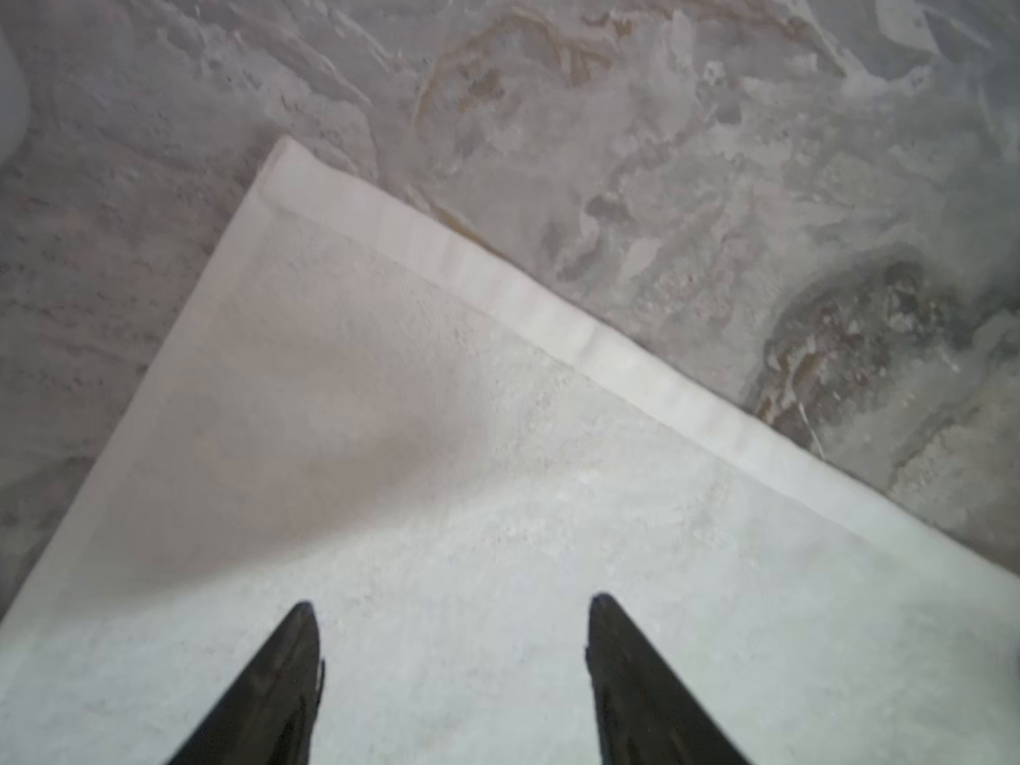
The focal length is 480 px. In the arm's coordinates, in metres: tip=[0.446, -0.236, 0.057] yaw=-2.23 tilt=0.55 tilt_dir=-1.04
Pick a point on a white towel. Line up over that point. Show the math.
White towel: pixel (398, 445)
Spot straight below the gripper: (416, 550)
Offset right in the picture: about -0.005 m
Offset up in the picture: about 0.028 m
Picture right, in the arm's axes = (cos(yaw), sin(yaw)) = (cos(-2.23), sin(-2.23)) = (-0.612, -0.790)
Picture up, in the arm's axes = (-sin(yaw), cos(yaw)) = (0.790, -0.612)
Move = offset right * picture right + offset up * picture up = -0.005 * (-0.612, -0.790) + 0.028 * (0.790, -0.612) = (0.025, -0.013) m
Target = tip + move = (0.446, -0.236) + (0.025, -0.013) = (0.471, -0.249) m
Length of the move = sqrt(0.025^2 + (-0.013)^2) = 0.028 m
Lined up before moving (within 0.02 m)? 0.028 >= 0.02, so no
